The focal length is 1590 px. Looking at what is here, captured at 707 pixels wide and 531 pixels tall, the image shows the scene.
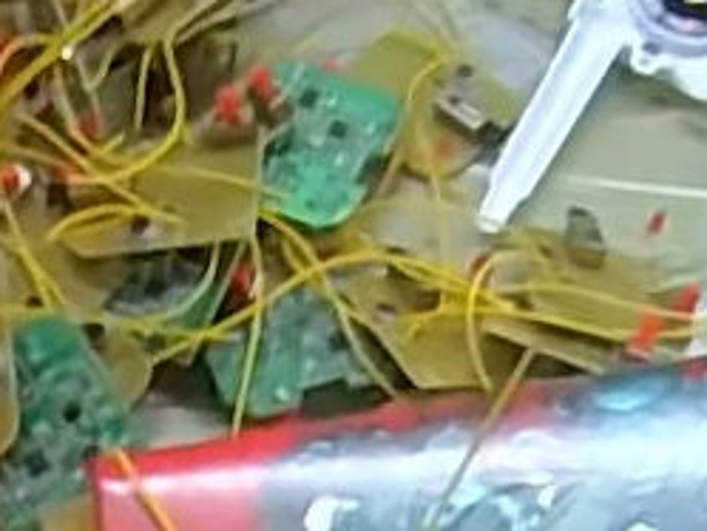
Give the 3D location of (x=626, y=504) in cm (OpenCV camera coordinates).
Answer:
(4.0, 3.5, 23.0)

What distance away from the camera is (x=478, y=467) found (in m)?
0.235

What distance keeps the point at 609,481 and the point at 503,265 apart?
0.383 feet

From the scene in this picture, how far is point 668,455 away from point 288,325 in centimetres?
12.9

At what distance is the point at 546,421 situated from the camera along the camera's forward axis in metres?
0.238

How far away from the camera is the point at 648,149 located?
0.385 m

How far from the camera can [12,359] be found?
32.6cm

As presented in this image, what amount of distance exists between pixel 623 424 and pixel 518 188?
141mm

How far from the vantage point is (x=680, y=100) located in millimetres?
393

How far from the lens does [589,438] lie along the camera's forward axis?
0.776ft

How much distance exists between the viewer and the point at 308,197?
14.19 inches

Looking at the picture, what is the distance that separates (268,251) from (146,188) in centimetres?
3.1

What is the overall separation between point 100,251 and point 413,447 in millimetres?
131

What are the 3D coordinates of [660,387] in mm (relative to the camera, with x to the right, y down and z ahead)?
(47, 19, 242)

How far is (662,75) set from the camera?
0.388 m

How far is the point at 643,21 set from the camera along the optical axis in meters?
0.398

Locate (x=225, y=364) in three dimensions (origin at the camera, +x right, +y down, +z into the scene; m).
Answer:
(-0.027, 0.021, 0.341)
